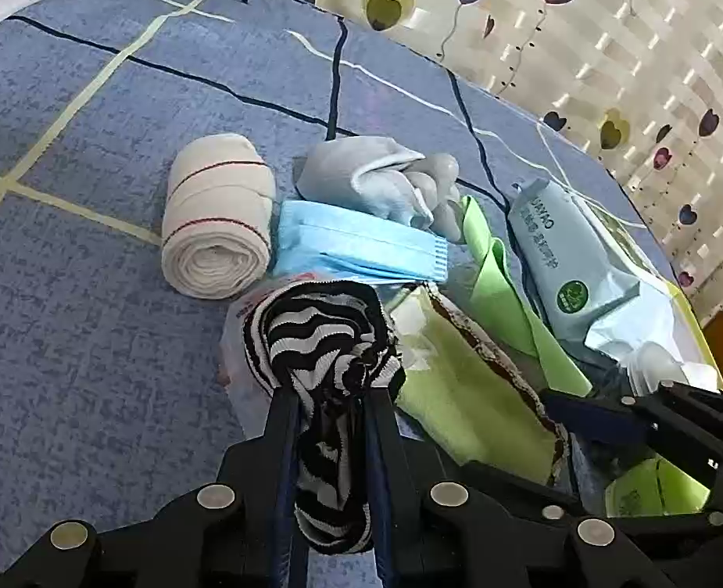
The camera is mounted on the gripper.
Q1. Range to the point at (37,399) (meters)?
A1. approximately 0.137 m

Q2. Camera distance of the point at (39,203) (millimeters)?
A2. approximately 182 mm

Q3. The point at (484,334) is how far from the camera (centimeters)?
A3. approximately 21.6 cm

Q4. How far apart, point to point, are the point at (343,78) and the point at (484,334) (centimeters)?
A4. approximately 30.6 cm

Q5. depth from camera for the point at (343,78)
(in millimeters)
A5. approximately 417 mm

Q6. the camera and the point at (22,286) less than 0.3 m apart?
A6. yes

